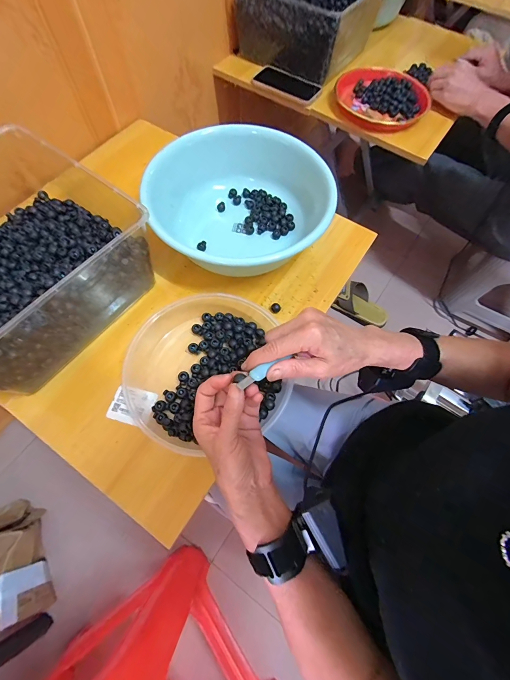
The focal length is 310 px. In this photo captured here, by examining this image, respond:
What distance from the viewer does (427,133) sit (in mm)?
704

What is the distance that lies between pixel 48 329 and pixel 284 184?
0.460 m

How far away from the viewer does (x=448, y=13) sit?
1.072 meters

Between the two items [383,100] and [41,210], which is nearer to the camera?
[41,210]

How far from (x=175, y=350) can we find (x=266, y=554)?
29.2 cm

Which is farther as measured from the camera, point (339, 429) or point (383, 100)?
point (383, 100)

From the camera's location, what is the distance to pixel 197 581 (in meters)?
0.655

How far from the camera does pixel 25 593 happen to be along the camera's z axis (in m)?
0.649

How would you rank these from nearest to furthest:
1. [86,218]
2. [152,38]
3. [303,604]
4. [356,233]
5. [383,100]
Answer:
[303,604] < [86,218] < [356,233] < [152,38] < [383,100]

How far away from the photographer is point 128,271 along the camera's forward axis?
0.437m

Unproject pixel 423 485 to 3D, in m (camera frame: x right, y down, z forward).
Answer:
(0.223, 0.192, 0.407)

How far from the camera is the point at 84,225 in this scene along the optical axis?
1.572 ft

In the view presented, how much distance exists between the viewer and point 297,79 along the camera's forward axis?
752mm

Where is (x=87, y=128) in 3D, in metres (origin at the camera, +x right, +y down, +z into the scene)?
(-0.334, -0.421, 0.612)

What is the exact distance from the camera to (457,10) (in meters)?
1.050

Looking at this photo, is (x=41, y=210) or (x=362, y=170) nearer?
(x=41, y=210)

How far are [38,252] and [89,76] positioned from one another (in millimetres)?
379

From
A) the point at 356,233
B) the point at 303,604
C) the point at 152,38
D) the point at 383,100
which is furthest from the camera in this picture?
the point at 383,100

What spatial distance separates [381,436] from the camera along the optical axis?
1.470 feet

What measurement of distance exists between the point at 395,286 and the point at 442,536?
89.4 centimetres

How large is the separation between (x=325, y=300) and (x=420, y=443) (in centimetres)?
25.3

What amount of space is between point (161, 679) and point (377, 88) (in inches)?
47.67

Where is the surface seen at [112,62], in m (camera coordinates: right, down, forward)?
(-0.277, -0.538, 0.595)
